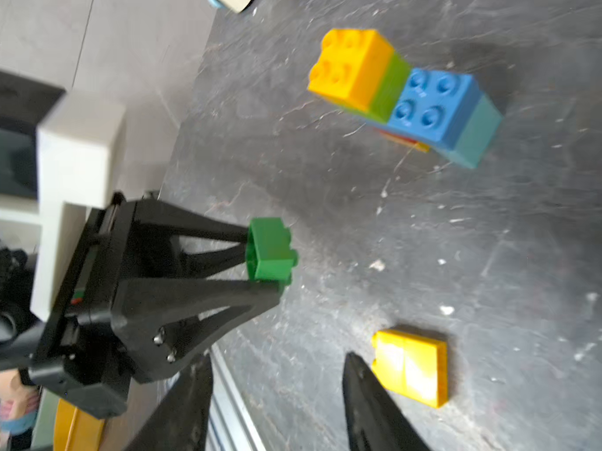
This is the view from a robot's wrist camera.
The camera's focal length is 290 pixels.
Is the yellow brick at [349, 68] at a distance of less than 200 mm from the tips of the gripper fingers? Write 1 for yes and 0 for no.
1
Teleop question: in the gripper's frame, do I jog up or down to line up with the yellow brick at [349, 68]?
up
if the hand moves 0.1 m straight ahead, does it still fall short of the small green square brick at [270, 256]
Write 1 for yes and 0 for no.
0
